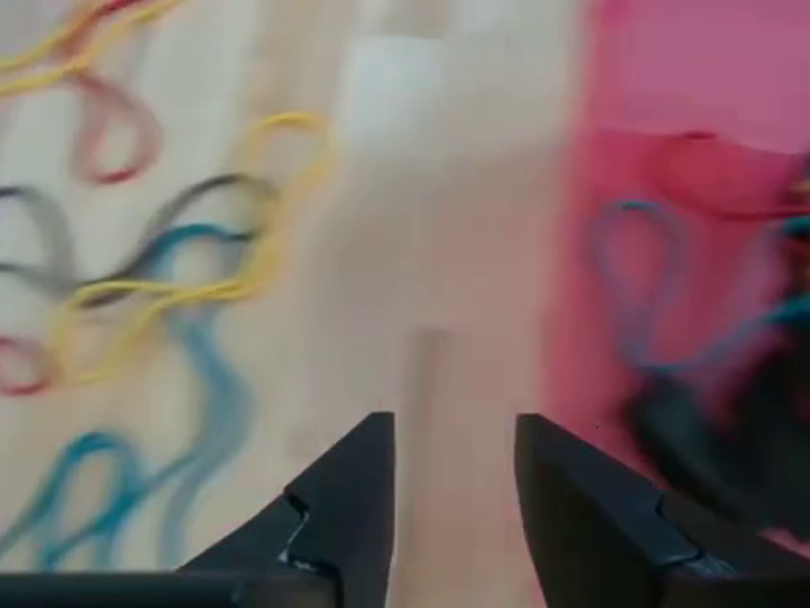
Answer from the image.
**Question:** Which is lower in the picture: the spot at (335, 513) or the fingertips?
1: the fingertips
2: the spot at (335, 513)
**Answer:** 2

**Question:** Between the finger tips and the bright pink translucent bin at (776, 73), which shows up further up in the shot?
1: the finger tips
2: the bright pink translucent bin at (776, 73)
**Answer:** 2

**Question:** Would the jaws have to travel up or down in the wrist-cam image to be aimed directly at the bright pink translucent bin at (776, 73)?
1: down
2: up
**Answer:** 2

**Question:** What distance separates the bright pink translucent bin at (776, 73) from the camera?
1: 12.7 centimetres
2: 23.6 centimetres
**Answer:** 2

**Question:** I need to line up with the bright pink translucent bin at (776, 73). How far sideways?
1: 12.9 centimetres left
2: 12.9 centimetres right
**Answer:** 2

